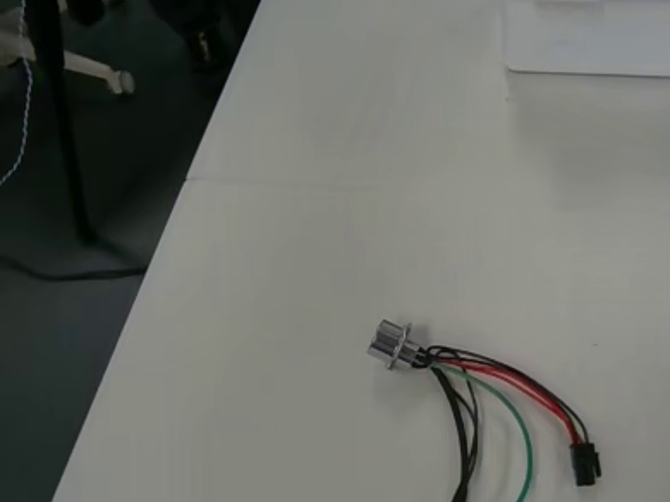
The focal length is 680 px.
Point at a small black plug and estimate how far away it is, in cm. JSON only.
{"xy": [584, 463], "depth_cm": 41.7}
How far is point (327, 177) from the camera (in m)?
0.564
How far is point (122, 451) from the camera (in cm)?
47.2
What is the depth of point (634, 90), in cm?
57.0
